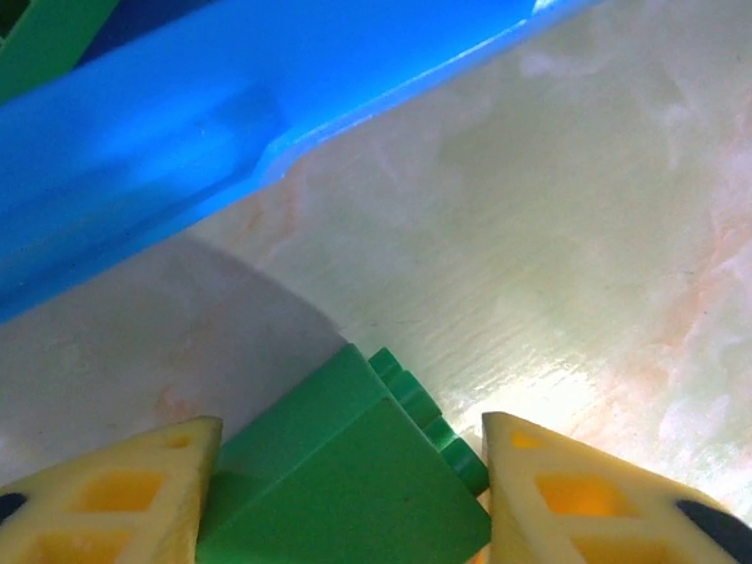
1. From the TCP, which is closer: the blue tray located at (185, 163) or the green lego located at (339, 479)?
green lego
